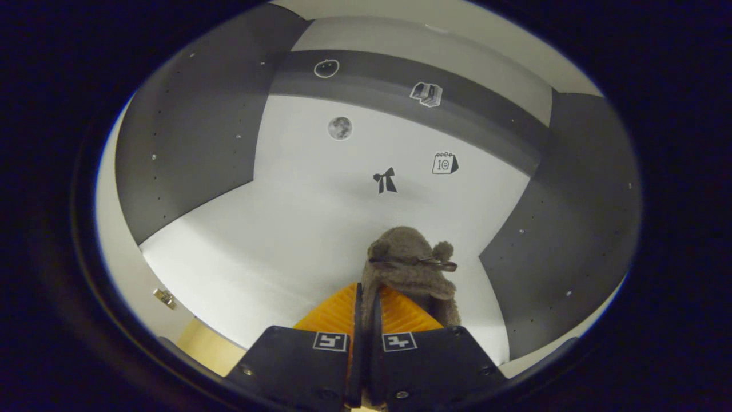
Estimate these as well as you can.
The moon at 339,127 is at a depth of 9.6 inches.
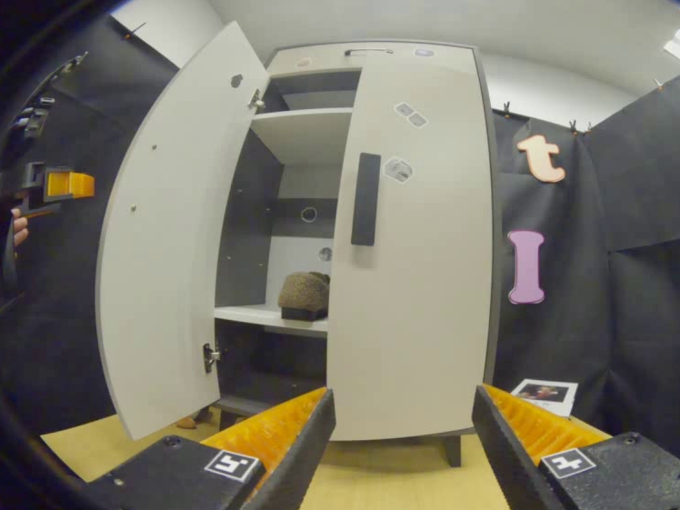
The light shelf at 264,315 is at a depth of 19.1 inches.
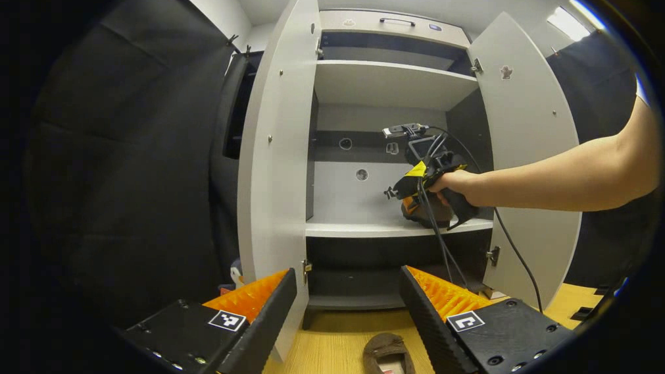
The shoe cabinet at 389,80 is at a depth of 17.5 inches.
